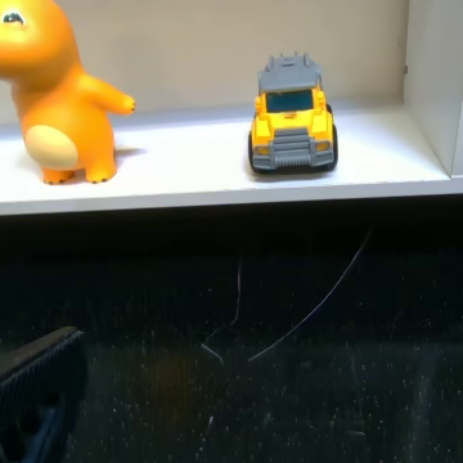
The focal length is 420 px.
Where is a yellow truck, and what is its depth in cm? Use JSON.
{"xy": [293, 117], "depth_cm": 28.3}
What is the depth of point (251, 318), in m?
0.319
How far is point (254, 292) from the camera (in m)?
0.343
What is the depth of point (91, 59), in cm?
45.1
